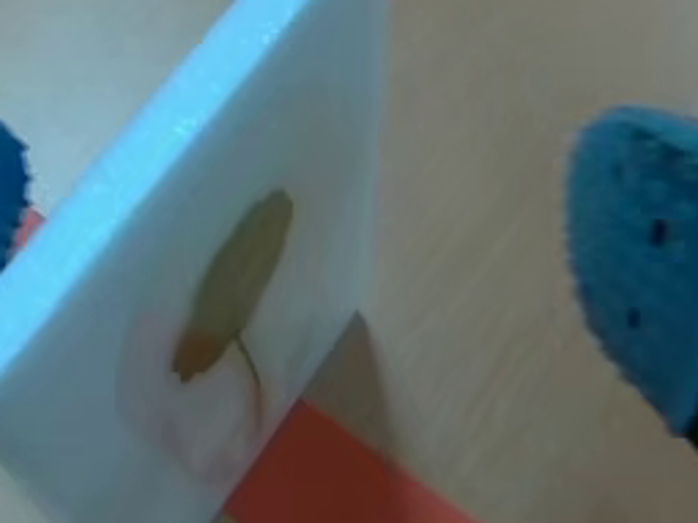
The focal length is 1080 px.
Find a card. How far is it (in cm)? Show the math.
Position in the image: (203, 280)
Edges: (33, 495), (384, 26)
Span in the image = √((384 - 33)² + (495 - 26)²) = 586 px
True span ≈ 5.4 cm
Depth = focal length × true span / span in the image = 1080 × 5.4 / 586 = 10.0 cm
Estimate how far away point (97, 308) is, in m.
0.083
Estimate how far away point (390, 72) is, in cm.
17.9
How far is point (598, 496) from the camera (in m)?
0.140
